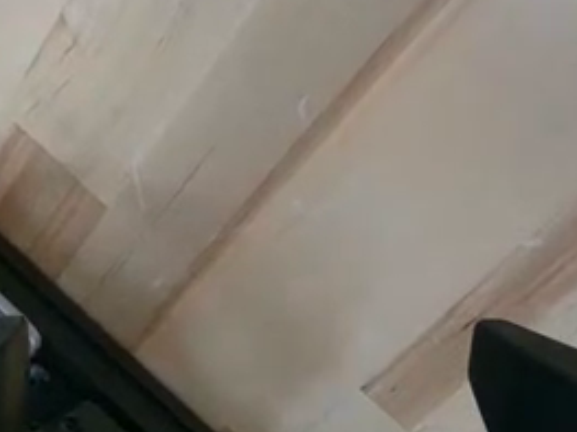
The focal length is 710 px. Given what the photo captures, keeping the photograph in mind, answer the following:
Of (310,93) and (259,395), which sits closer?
(310,93)

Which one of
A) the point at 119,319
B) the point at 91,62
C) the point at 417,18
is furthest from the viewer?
the point at 119,319

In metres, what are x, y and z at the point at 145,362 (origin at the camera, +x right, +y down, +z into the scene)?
(-0.046, 0.047, 0.222)

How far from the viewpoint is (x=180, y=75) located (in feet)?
0.631

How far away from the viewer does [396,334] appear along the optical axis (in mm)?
199

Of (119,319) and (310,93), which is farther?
(119,319)

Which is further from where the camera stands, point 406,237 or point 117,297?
point 117,297

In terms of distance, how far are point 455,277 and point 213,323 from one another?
0.230ft

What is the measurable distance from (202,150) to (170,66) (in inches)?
0.96

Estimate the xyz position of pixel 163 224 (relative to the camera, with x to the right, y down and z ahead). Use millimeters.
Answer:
(-37, 3, 207)

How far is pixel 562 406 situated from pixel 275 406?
134mm

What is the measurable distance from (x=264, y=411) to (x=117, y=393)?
4.5cm

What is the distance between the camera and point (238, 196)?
19.8 cm

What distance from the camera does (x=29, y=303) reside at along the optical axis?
0.208 m

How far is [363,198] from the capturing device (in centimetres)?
19.0

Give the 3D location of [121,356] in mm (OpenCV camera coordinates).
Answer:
(-53, 44, 218)

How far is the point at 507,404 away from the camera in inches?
4.00

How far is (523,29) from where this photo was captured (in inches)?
6.70

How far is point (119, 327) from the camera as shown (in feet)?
0.723

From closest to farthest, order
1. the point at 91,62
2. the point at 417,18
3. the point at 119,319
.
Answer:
the point at 417,18 < the point at 91,62 < the point at 119,319

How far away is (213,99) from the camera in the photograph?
19.2 cm

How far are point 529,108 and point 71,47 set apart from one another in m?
0.122
